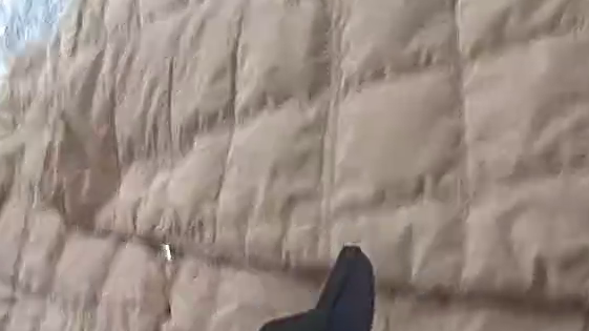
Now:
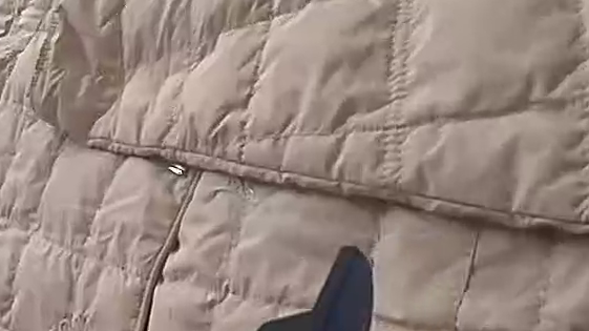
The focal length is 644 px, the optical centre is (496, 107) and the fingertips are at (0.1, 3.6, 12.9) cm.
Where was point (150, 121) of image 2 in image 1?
[143, 213]
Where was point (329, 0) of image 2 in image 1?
[276, 112]
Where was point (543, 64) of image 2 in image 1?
[432, 164]
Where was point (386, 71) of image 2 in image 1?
[319, 172]
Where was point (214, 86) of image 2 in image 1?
[192, 185]
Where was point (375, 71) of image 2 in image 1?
[311, 172]
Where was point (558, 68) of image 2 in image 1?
[443, 167]
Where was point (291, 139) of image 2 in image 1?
[250, 227]
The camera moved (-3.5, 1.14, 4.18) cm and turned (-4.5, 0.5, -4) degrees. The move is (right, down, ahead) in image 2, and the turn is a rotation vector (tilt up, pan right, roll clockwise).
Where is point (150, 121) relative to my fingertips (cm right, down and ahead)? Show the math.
Match in image 1: (143, 213)
Lens distortion: too large to triangulate
Depth ≈ 23.8 cm
Right of the camera ≈ -14.3 cm
Down from the camera ≈ 0.6 cm
From the fingertips = (right, down, depth) - fingertips = (-14.3, 0.6, 23.8) - (0.1, 3.6, 12.9) = (-14.4, -3.0, 10.9) cm
Would the fingertips close on that exact spot? no
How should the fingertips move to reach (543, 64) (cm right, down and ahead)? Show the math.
Match in image 1: (432, 164)
Lens distortion: small
Without the rotation = (432, 164) rotated by (4.5, -0.5, 4) degrees = (425, 109)
Parallax in x = 425 - 543 = -118 px
Pixels from centre = 425 - 496 = -71 px
Depth = (focal length * move right - pixels from centre * move ahead) / parallax = (644 * (-3.5) - (-71) * 4.18) / (-118) = (-2254 - (-296.78)) / (-118) = -1957.22 / (-118) = 16.6 cm
Right of the camera = (x - centre x) * depth / focal length = (543 - 496) * 16.6 / 644 = 1.2 cm
Down from the camera = (y - centre y) * depth / focal length = (64 - 107) * 16.6 / 644 = -1.1 cm
From the fingertips = (right, down, depth) - fingertips = (1.2, -1.1, 16.6) - (0.1, 3.6, 12.9) = (1.1, -4.7, 3.7) cm
Would the fingertips close on that exact spot? no
